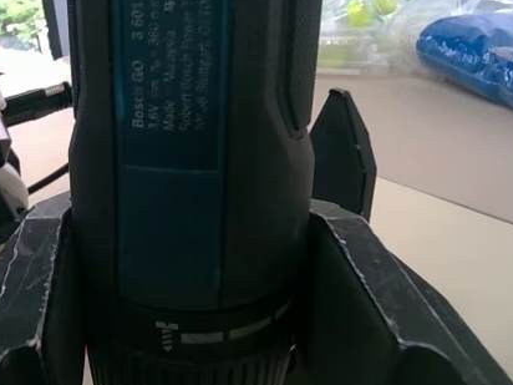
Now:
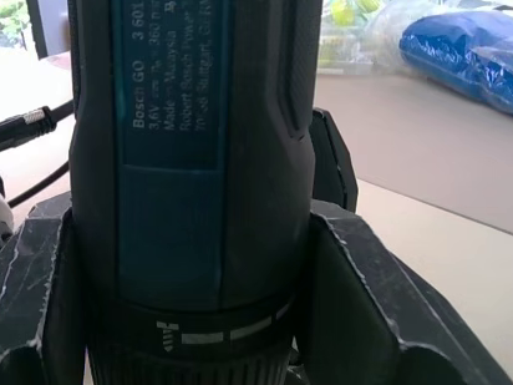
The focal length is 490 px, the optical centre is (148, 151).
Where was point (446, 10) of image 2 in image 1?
[464, 12]
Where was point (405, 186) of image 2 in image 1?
[422, 181]
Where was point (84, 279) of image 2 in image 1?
on the gripper
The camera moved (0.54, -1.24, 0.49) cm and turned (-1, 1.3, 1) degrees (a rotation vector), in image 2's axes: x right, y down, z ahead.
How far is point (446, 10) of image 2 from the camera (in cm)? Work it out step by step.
Match in image 1: (464, 12)
Lens distortion: too large to triangulate
Depth ≈ 51.0 cm
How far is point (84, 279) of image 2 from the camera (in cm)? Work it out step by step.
Match in image 1: it moves with the camera, so can't triangulate
Depth ≈ 7.8 cm
